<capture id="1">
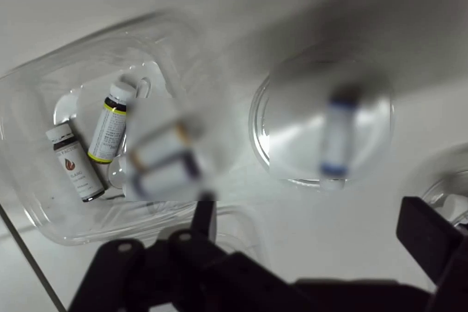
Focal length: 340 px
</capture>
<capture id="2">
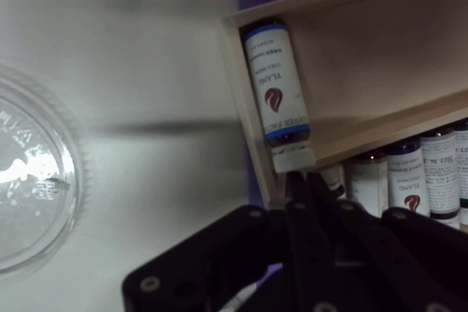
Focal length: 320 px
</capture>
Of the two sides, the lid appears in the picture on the left.
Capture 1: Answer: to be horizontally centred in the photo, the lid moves right.
